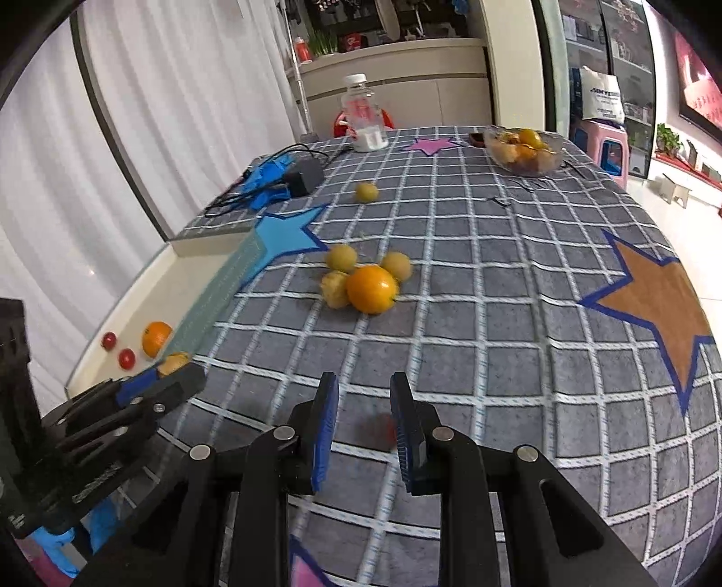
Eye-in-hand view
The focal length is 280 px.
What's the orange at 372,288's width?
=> 0.034 meters.
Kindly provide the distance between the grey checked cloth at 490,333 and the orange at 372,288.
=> 0.086 meters.
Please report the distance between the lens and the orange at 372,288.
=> 0.190 meters.
